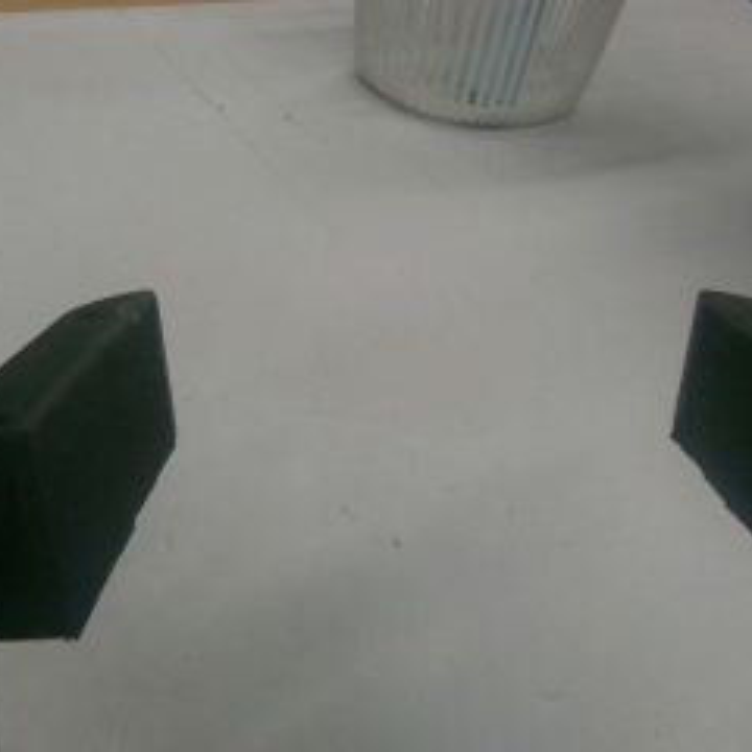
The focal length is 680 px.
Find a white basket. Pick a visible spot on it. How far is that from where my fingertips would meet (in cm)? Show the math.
Where the fingertips would meet: pixel (422, 346), depth ≈ 10.8 cm
White basket: pixel (480, 61), depth ≈ 30.4 cm
Ahead = object depth - fingertip depth = 30.4 - 10.8 = 19.6 cm
Right of the fingertips ≈ 3.5 cm
Down from the fingertips ≈ -13.7 cm
Total distance = sqrt(ahead^2 + right^2 + down^2) = sqrt(19.6^2 + 3.5^2 + (-13.7)^2) = 24.2 cm
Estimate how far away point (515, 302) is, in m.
0.241
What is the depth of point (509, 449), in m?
0.193
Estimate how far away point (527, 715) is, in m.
0.142
